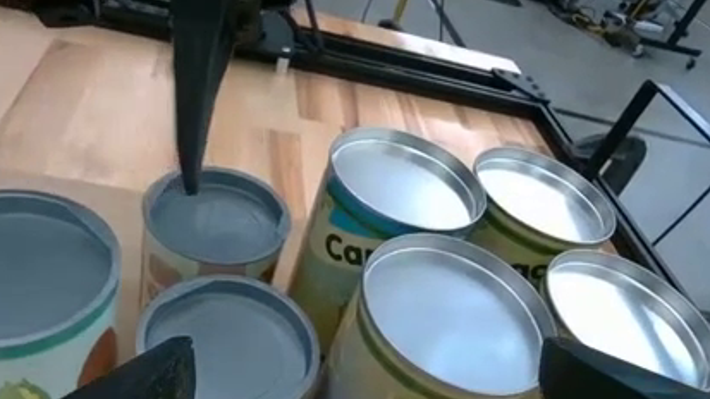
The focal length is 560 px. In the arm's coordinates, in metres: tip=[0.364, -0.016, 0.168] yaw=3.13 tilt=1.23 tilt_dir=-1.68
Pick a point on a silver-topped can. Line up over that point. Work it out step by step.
Silver-topped can: pixel (621, 310)
Going straight down, the gripper lands: below the image
Error right in the image ≈ 0.115 m
Error up in the image ≈ 0.076 m
Image right, in the arm's axes = (cos(yaw), sin(yaw)) = (cos(3.13), sin(3.13)) = (-1.000, 0.012)
Image up, in the arm's axes = (-sin(yaw), cos(yaw)) = (-0.012, -1.000)
Move = error right × image right + error up × image up = 0.115 × (-1.000, 0.012) + 0.076 × (-0.012, -1.000) = (-0.116, -0.075) m
Target = tip + move = (0.364, -0.016) + (-0.116, -0.075) = (0.248, -0.091) m
Length of the move = √((-0.116)² + (-0.075)²) = 0.138 m
Lined up to begin with (within 0.02 m)? 0.138 ≥ 0.02, so no
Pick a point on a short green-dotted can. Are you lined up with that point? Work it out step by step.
Short green-dotted can: pixel (547, 217)
Going straight down, the gripper lands: below the image
Error right in the image ≈ 0.099 m
Error up in the image ≈ 0.125 m
Image right, in the arm's axes = (cos(yaw), sin(yaw)) = (cos(3.13), sin(3.13)) = (-1.000, 0.012)
Image up, in the arm's axes = (-sin(yaw), cos(yaw)) = (-0.012, -1.000)
Move = error right × image right + error up × image up = 0.099 × (-1.000, 0.012) + 0.125 × (-0.012, -1.000) = (-0.101, -0.124) m
Target = tip + move = (0.364, -0.016) + (-0.101, -0.124) = (0.263, -0.140) m
Length of the move = √((-0.101)² + (-0.124)²) = 0.160 m
Lined up (within 0.02 m)? 0.160 ≥ 0.02, so no
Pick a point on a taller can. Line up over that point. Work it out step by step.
Taller can: pixel (399, 188)
Going straight down, the gripper lands: below the image
Error right in the image ≈ 0.031 m
Error up in the image ≈ 0.123 m
Image right, in the arm's axes = (cos(yaw), sin(yaw)) = (cos(3.13), sin(3.13)) = (-1.000, 0.012)
Image up, in the arm's axes = (-sin(yaw), cos(yaw)) = (-0.012, -1.000)
Move = error right × image right + error up × image up = 0.031 × (-1.000, 0.012) + 0.123 × (-0.012, -1.000) = (-0.032, -0.123) m
Target = tip + move = (0.364, -0.016) + (-0.032, -0.123) = (0.332, -0.139) m
Length of the move = √((-0.032)² + (-0.123)²) = 0.127 m
Lined up to begin with (within 0.02 m)? 0.127 ≥ 0.02, so no
